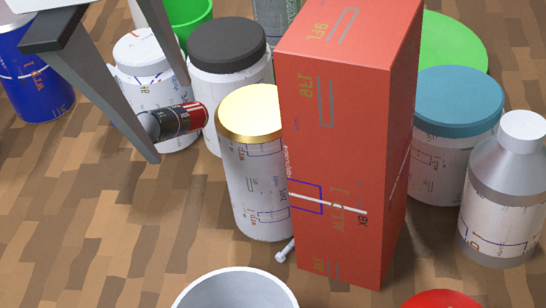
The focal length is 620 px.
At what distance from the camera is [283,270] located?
500mm

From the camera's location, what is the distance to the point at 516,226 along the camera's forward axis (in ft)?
1.46

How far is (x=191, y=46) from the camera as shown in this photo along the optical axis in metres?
0.53

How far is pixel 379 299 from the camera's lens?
473 millimetres

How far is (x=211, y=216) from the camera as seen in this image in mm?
548

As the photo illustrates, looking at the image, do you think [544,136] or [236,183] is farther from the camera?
[236,183]

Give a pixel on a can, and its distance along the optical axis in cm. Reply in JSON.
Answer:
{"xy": [18, 71], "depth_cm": 60.9}

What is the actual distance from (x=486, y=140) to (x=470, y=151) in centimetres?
3.2

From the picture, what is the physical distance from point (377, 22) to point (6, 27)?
1.254ft

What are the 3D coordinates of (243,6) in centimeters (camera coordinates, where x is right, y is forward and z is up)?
(-3.7, 79.1, 18.7)

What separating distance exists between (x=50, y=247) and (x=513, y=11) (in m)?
0.57

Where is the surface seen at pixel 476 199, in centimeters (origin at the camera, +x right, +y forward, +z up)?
(14.6, 44.9, -3.3)

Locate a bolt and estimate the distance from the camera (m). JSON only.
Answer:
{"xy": [284, 252], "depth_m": 0.505}

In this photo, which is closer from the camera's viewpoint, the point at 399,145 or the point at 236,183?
the point at 399,145

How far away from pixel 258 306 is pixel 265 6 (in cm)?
34.1

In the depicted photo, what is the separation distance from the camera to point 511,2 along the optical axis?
2.425 feet

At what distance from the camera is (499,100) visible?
48.0 centimetres

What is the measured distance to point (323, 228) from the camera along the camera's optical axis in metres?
0.45

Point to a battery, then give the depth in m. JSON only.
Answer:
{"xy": [174, 120], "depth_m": 0.385}
